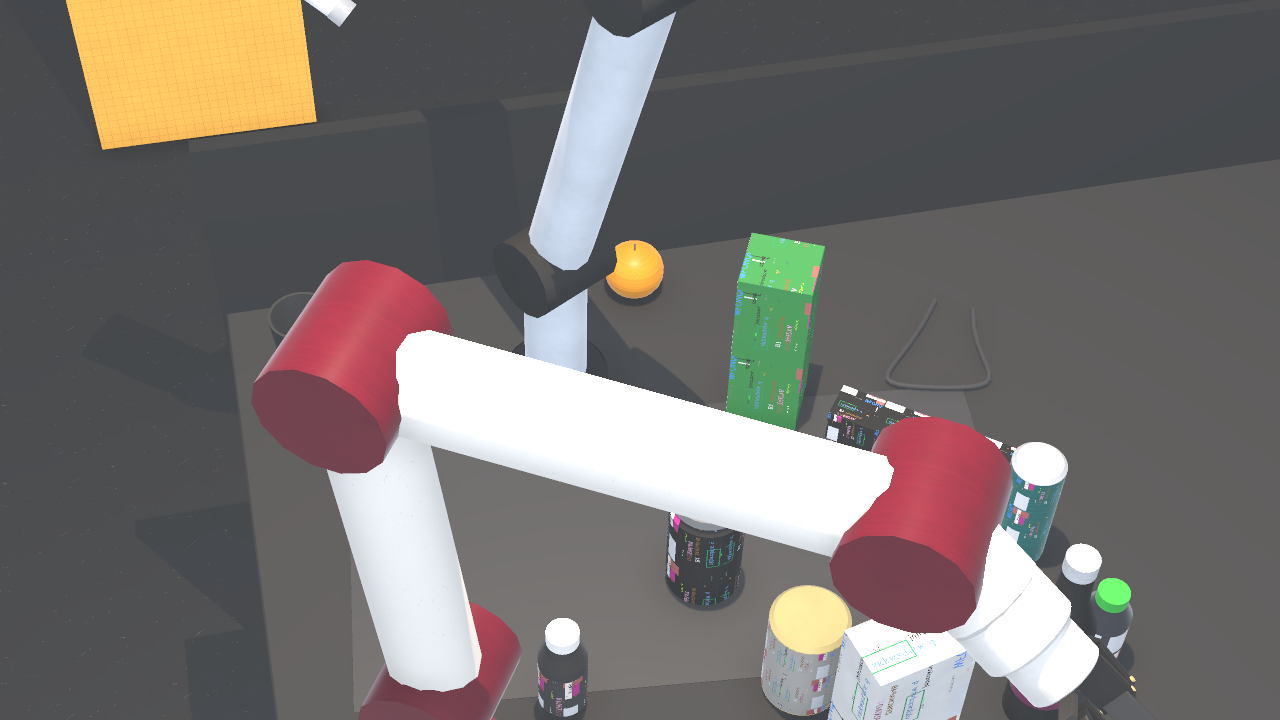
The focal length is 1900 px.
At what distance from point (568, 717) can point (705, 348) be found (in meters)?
0.49

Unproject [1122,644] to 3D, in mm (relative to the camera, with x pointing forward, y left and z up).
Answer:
(1776, -451, -266)

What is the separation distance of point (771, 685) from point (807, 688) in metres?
0.04

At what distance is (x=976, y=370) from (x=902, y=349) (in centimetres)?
8.2

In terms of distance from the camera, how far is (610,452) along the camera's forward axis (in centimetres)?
125.4

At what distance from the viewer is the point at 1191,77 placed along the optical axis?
7.537 ft

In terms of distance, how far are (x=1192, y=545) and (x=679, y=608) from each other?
0.52 meters

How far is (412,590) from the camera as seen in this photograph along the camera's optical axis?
1414 millimetres

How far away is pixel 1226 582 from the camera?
1865 mm

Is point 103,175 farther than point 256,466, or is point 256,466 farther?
point 103,175

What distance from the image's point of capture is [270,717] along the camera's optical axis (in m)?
2.72

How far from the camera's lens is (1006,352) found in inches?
81.23

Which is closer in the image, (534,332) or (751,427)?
(751,427)

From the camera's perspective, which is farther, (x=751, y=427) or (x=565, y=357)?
(x=565, y=357)

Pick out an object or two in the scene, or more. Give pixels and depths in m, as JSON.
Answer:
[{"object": "box", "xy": [773, 329], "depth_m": 1.871}, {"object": "can", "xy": [803, 649], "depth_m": 1.670}]

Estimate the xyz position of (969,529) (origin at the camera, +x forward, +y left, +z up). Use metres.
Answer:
(1.235, -0.214, -0.110)

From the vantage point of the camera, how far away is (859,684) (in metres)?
1.62

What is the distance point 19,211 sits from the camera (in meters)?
3.40
